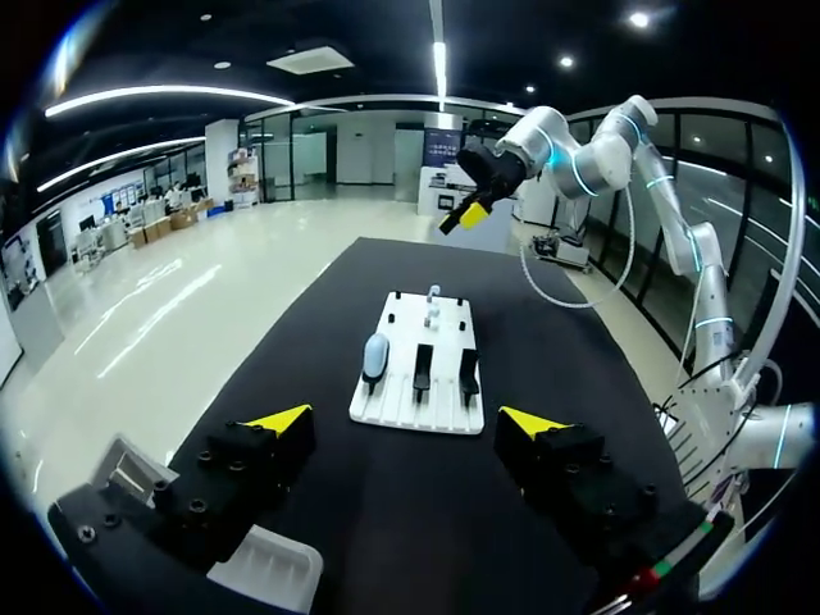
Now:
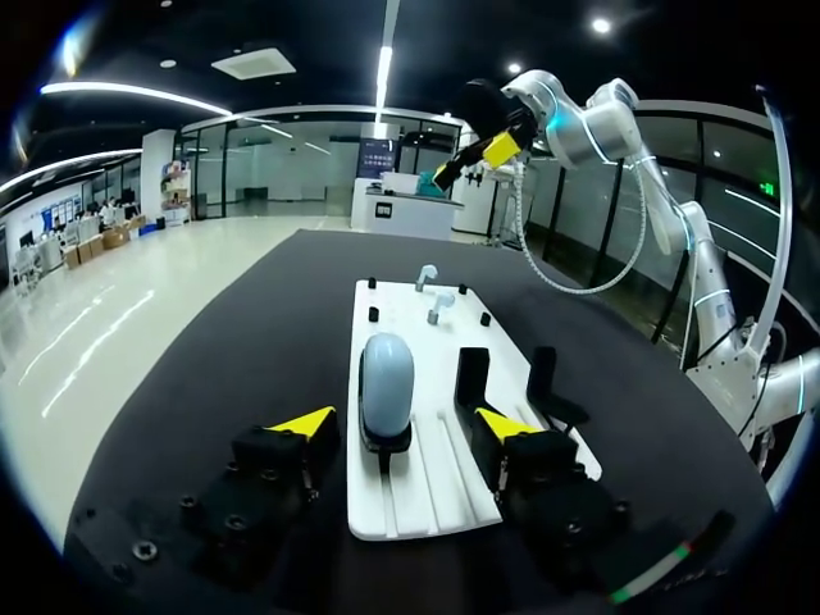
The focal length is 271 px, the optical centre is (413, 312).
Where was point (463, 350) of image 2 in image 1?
[419, 345]
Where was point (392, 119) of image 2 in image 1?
[455, 109]
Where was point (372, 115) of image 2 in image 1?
[435, 104]
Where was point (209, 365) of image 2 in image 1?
[295, 341]
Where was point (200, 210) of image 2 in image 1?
[269, 193]
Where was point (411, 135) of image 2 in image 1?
[477, 122]
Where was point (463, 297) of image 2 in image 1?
[457, 308]
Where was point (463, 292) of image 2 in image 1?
[459, 304]
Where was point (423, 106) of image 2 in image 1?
[485, 96]
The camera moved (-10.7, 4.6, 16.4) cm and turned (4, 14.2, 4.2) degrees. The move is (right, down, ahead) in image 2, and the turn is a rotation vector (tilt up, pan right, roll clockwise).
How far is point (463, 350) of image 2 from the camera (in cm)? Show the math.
Match in image 1: (419, 345)
Lens distortion: small
With the camera's turn undone = (419, 345) rotated by (-4, -14.2, -4.2) degrees = (354, 368)
Parallax in x = 354 − 463 = -109 px
Pixels from centre = 354 − 413 = -59 px
Depth = (focal length × move right − pixels from centre × move ahead) ÷ parallax = (271 × (-10.7) − (-59) × 16.4) ÷ (-109) = (-2899.7 − (-967.6)) ÷ (-109) = -1932.1 ÷ (-109) = 17.7 cm
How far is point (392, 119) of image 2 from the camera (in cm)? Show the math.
Match in image 1: (455, 109)
Lens distortion: too large to triangulate
Estimated depth ≈ 399.0 cm
